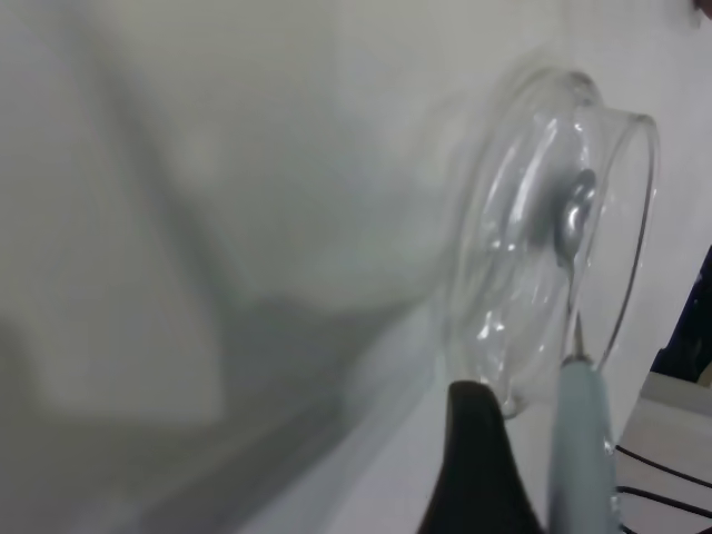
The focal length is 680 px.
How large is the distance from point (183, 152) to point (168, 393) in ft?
0.098

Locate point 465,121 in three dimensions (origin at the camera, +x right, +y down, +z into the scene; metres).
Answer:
(0.021, -0.032, 0.142)

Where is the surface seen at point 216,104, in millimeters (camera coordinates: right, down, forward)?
(-18, -20, 82)

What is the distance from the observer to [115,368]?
0.078 metres

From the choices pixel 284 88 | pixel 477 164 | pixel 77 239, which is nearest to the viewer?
pixel 77 239

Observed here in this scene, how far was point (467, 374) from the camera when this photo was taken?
0.576ft

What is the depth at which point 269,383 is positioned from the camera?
0.103m

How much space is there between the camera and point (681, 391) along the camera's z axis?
2044 mm

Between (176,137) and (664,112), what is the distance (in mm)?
300

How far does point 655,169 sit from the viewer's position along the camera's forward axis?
33.0cm

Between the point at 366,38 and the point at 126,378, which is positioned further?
the point at 366,38

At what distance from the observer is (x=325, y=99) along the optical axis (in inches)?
3.93

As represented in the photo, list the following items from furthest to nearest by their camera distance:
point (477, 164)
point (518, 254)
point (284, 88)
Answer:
1. point (518, 254)
2. point (477, 164)
3. point (284, 88)

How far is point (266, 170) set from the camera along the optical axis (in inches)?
3.63

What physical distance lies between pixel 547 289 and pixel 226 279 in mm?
140

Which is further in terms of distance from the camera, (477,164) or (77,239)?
(477,164)

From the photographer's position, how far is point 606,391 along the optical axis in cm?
36.0

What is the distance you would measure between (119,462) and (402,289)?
6.7cm

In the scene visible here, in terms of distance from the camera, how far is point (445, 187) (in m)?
0.140

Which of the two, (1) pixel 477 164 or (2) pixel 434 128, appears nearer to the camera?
(2) pixel 434 128

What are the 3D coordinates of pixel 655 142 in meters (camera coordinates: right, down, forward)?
(0.135, -0.061, 0.318)

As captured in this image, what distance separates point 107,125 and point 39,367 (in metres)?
0.025

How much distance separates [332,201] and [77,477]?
0.174 feet
